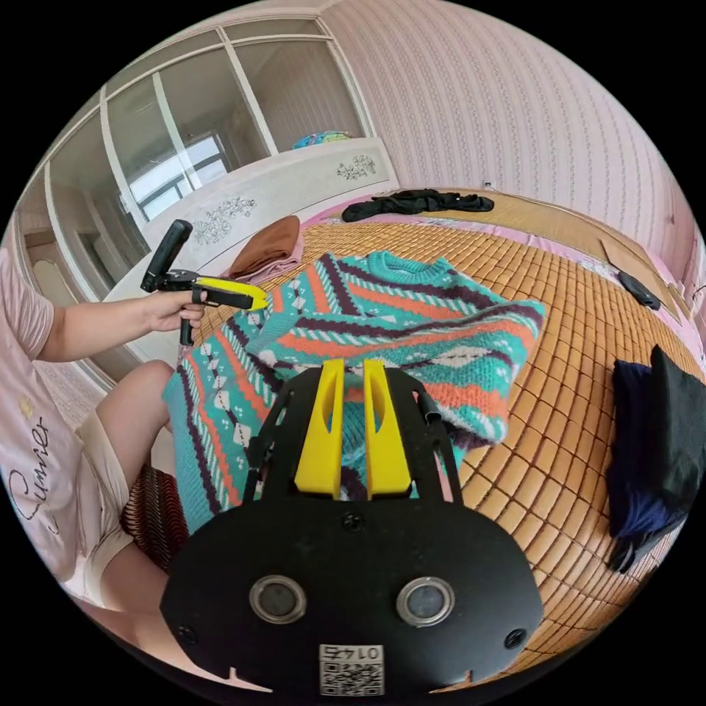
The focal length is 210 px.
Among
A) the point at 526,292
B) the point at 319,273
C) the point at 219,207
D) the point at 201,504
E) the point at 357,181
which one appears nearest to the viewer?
the point at 201,504

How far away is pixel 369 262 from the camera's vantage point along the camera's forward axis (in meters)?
0.491

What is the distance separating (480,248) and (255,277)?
76.1 centimetres

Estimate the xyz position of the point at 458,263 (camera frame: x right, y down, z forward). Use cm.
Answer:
(25.4, -23.6, 43.6)

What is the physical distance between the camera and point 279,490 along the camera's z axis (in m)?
0.055

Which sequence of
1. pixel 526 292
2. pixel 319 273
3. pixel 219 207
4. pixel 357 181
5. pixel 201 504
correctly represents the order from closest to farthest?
pixel 201 504, pixel 526 292, pixel 319 273, pixel 219 207, pixel 357 181

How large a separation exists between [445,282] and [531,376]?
23.9 centimetres

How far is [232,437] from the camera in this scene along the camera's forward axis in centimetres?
26.3

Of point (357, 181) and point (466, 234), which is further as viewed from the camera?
point (357, 181)

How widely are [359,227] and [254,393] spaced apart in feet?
2.879

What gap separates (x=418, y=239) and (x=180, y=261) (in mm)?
1357

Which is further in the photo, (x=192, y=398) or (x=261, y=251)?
(x=261, y=251)

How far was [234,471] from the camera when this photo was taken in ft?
0.744

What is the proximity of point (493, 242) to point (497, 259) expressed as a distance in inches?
4.94

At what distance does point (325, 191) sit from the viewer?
1.270m

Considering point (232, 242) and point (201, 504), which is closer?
point (201, 504)

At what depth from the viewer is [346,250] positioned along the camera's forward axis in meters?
0.659

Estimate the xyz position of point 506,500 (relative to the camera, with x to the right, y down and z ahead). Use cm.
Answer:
(15.4, 14.3, 14.5)

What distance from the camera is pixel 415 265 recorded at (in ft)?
1.453

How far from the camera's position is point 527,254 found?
40.4 cm

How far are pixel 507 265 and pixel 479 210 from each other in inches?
23.61

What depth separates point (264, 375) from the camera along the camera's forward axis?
0.313 m

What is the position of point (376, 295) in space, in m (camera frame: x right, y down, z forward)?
(0.044, -0.131, 0.404)
